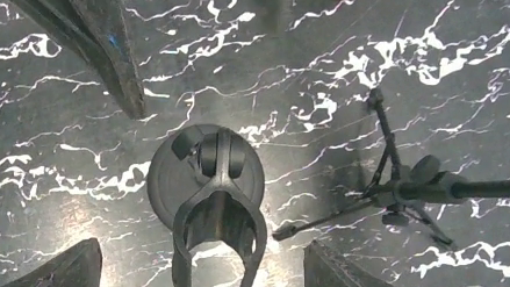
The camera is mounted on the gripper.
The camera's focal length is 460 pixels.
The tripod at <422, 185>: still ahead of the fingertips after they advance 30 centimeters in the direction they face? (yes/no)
No
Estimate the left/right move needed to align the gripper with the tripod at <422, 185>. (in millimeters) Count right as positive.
155
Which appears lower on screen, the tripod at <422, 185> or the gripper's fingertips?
The gripper's fingertips
